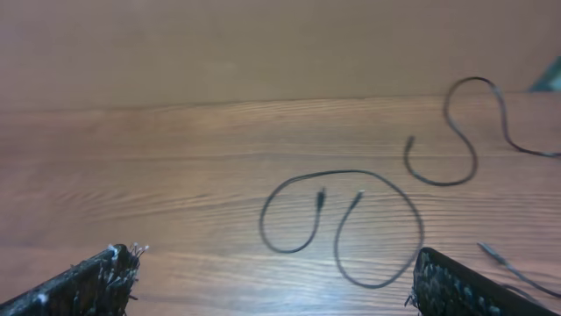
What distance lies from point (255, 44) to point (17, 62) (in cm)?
57.6

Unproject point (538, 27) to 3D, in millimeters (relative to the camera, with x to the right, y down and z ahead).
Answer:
(474, -234, 514)

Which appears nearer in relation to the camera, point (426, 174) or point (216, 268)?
point (216, 268)

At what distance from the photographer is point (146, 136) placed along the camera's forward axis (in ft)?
2.285

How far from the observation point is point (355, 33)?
0.549 m

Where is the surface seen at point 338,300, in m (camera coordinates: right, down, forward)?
(0.097, 0.229, 0.450)

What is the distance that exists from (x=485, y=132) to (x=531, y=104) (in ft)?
0.450

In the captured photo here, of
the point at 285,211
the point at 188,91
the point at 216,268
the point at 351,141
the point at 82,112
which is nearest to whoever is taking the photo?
the point at 216,268

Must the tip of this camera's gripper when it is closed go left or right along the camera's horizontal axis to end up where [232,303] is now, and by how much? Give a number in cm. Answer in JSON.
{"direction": "left", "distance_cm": 7.4}

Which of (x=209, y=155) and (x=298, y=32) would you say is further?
(x=209, y=155)

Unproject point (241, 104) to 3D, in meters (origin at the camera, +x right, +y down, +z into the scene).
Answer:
(-0.092, -0.133, 0.721)

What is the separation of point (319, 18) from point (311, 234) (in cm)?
40.0

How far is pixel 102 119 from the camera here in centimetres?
75.0

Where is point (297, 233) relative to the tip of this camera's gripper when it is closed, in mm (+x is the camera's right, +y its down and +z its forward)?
(36, 106, 424)

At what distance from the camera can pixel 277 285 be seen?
473mm

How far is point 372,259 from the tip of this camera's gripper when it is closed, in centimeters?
43.9

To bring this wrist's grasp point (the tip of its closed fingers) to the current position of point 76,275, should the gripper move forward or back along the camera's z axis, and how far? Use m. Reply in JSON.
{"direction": "back", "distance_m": 0.025}

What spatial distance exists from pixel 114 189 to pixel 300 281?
0.444 metres

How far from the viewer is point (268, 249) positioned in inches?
20.02

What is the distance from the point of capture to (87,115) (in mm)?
766

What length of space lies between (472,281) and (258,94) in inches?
26.06

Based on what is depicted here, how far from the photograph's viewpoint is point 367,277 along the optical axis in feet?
1.523

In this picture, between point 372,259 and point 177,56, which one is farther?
point 177,56

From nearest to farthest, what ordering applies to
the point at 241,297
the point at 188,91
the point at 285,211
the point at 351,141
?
the point at 241,297 → the point at 285,211 → the point at 351,141 → the point at 188,91

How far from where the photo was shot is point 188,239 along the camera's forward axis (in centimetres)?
53.7

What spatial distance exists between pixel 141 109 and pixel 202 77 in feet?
0.703

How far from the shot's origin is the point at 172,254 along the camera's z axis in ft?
1.720
